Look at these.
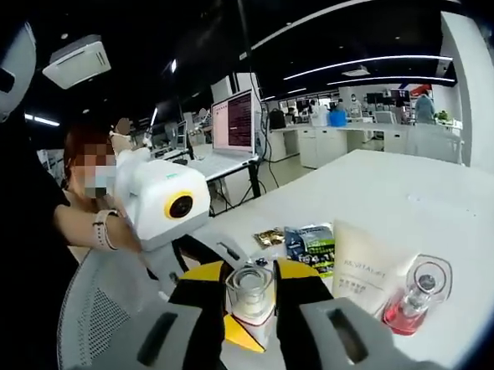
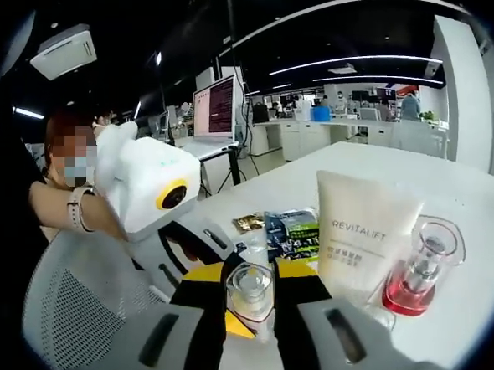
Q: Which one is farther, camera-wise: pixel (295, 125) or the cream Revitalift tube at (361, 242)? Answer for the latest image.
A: Pixel (295, 125), by depth.
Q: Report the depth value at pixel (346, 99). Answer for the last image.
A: Maybe 409 cm.
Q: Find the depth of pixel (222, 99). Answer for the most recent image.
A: Roughly 56 cm from the viewpoint.
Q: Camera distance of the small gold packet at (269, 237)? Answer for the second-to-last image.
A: Around 39 cm.
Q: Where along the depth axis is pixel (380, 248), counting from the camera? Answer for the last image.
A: Its depth is about 7 cm.
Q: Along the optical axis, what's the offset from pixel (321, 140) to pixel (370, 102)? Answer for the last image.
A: It's 94 cm deeper.
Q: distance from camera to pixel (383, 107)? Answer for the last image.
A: 262 cm, roughly.
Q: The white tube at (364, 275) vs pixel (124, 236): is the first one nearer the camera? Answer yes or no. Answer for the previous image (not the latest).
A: Yes.
